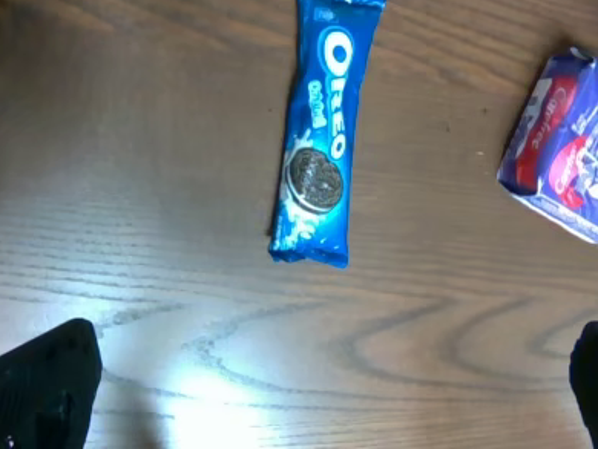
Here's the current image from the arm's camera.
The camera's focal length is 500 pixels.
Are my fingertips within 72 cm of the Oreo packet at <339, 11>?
Yes.
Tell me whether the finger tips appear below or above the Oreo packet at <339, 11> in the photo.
Below.
